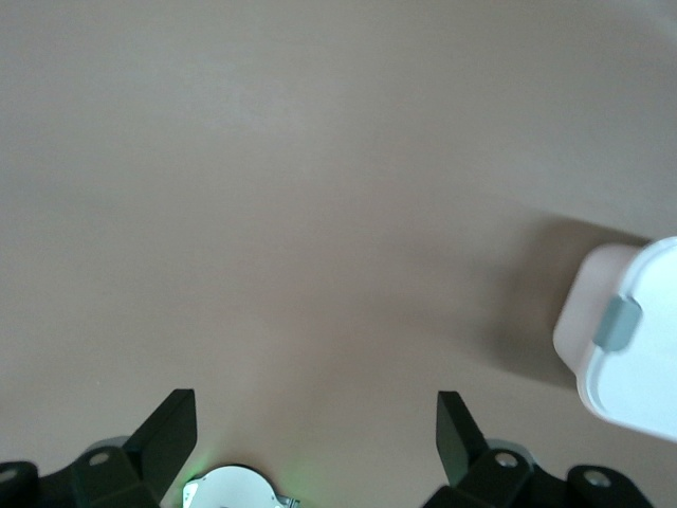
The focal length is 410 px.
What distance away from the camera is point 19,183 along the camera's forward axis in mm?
629

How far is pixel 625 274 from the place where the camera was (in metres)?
0.48

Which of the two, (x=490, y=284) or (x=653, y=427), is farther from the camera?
(x=490, y=284)

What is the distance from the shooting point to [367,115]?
0.59 metres

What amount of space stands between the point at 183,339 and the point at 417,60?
0.56 meters

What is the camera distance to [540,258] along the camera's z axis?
0.62m

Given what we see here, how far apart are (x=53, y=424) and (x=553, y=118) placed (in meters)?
0.96

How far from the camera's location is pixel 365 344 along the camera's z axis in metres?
0.67

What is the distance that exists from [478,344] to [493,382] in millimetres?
73

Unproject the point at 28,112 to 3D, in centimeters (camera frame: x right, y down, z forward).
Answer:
(-46.7, -21.7, 60.6)

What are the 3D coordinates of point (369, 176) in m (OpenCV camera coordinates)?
(0.041, -0.122, 0.608)

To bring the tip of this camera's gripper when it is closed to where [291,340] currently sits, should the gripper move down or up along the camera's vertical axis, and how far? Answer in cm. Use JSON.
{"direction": "down", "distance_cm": 7.1}

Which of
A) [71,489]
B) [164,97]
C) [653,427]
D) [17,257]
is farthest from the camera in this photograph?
[17,257]

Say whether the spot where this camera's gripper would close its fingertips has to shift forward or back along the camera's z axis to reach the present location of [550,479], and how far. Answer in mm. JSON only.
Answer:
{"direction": "back", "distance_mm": 60}

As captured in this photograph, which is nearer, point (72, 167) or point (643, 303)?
point (643, 303)

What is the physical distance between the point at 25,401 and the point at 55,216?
0.34 metres

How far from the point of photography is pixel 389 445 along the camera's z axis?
0.70 m

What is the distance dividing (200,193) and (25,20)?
0.33 metres

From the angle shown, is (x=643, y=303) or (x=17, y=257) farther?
(x=17, y=257)

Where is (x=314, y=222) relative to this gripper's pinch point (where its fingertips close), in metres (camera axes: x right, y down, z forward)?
(-0.031, -0.117, 0.462)

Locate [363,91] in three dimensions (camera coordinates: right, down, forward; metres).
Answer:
(0.031, -0.238, 0.582)

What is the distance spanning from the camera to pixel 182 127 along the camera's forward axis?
60.2cm

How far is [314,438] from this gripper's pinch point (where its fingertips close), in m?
0.60

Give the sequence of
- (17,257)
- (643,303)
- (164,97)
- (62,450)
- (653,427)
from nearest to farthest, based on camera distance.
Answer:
(643,303), (653,427), (164,97), (17,257), (62,450)

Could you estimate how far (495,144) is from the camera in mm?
591

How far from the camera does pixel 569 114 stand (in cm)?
57.8

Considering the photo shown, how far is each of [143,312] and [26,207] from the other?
0.788 ft
